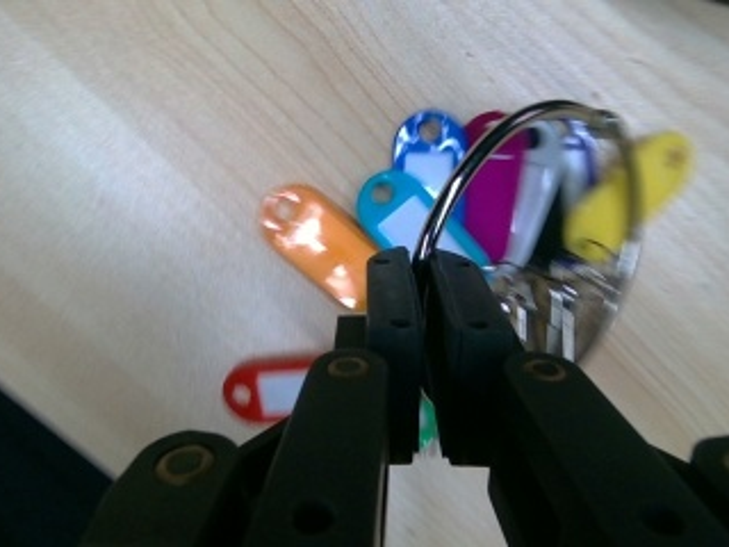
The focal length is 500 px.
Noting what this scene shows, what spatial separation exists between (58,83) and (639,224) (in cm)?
18.6

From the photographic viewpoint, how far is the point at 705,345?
16.4 centimetres

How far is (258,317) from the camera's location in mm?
164

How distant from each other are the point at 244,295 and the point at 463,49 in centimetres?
10.3

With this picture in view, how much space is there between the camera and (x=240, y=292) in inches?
6.41

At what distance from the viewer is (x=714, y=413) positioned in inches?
6.61

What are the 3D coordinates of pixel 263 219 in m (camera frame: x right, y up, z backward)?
(-0.031, 0.017, -0.155)

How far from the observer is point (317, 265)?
0.492 ft

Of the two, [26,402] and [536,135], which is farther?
[26,402]

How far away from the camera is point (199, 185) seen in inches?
6.20

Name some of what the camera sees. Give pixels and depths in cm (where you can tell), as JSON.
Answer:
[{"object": "tabletop", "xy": [126, 137], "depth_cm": 15.5}, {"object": "coloured key tags", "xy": [397, 206], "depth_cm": 14.6}, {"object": "metal key ring", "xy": [488, 149]}]

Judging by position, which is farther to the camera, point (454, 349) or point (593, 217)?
point (593, 217)

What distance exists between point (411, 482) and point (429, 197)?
0.099 m

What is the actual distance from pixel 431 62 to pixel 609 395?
0.125 metres

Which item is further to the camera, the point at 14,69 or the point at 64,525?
the point at 64,525

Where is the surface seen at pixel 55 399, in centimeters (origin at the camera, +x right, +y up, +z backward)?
(-10.5, -4.3, -17.0)

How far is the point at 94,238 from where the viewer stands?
0.160 meters

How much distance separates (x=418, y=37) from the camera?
150mm
